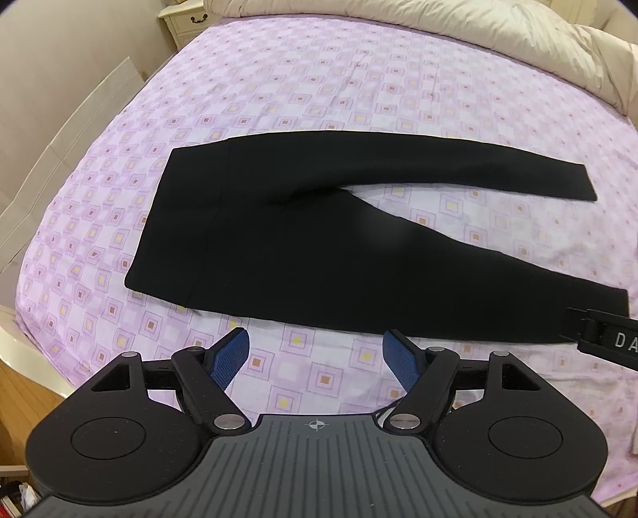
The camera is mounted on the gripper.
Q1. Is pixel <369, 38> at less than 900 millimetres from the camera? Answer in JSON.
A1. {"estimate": true}

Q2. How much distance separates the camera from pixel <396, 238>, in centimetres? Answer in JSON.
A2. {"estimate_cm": 35.6}

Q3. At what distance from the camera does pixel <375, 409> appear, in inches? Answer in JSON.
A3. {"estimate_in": 11.3}

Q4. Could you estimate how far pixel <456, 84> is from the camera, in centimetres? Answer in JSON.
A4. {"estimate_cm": 51.1}

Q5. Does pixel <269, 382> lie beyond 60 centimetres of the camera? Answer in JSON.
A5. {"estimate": false}

